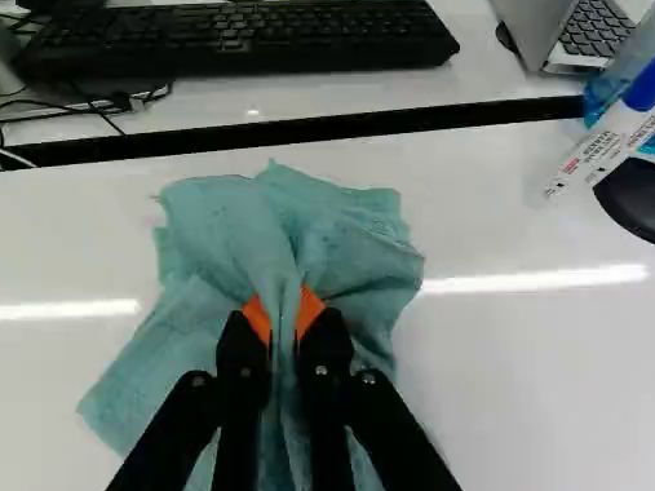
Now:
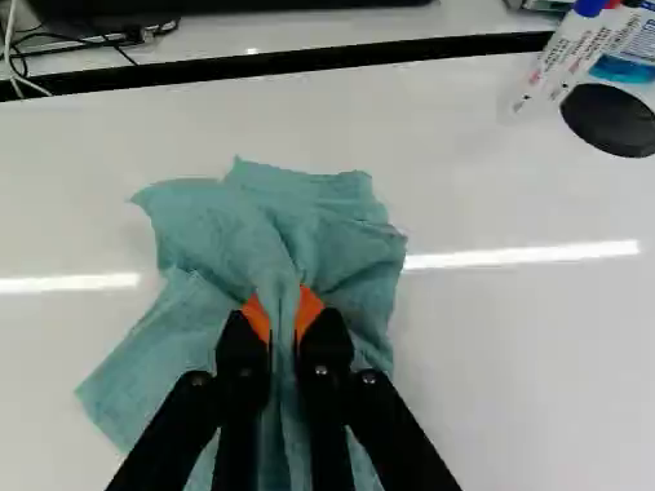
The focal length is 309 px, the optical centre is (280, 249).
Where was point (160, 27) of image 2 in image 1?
[151, 94]
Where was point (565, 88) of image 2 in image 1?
[602, 172]
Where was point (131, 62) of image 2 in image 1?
[118, 131]
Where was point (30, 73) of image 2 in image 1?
[7, 142]
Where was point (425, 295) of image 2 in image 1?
[458, 437]
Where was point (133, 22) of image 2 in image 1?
[122, 89]
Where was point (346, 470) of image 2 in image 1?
on the gripper
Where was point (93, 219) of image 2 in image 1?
[64, 327]
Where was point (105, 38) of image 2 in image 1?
[90, 105]
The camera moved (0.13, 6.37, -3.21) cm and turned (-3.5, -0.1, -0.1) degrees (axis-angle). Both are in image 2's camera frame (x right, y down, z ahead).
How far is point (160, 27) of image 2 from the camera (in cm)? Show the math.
Same point in image 1: (151, 94)
Lens distortion: small
Without the rotation = (151, 94) rotated by (3.5, 0.1, 0.1) degrees = (148, 69)
Disparity in y = 69 − 27 = 42 px
Pixels from centre = 69 − 249 = -180 px
Depth = (focal length × move down − pixels from centre × move ahead) / disparity = (309 × 6.37 − (-180) × (-3.21)) / 42 = (1968.33 − 577.8) / 42 = 1390.53 / 42 = 33.1 cm
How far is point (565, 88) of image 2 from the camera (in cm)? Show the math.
Same point in image 1: (602, 172)
Lens distortion: too large to triangulate
Estimated depth ≈ 25.0 cm
